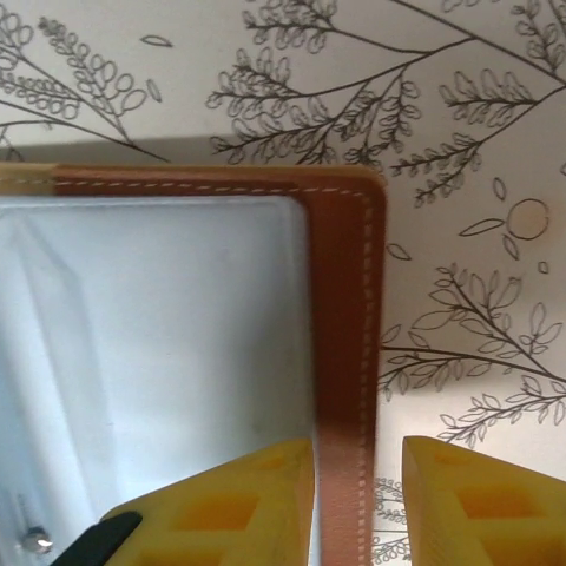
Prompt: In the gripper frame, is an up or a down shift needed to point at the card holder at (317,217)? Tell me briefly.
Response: Shift up.

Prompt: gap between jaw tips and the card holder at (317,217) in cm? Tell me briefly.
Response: Around 4.9 cm to the card holder at (317,217).

